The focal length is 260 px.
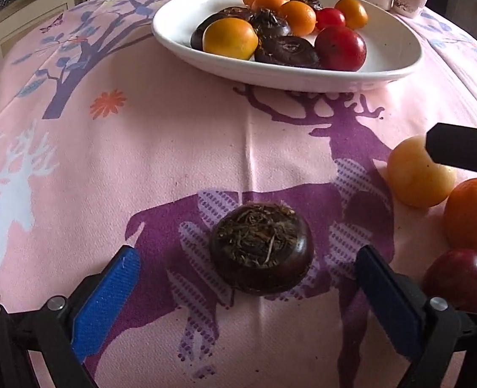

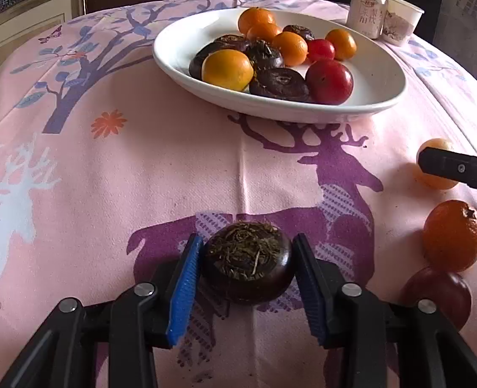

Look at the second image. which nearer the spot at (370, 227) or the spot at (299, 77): The spot at (370, 227).
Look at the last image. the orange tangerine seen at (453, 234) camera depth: 4.0 in.
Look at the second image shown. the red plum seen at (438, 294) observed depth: 3.5 in.
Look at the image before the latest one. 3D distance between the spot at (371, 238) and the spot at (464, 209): 2.1 in.
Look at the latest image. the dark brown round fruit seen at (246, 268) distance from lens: 4.0 in.
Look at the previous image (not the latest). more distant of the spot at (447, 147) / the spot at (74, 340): The spot at (447, 147).
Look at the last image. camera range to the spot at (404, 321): 2.6 in.
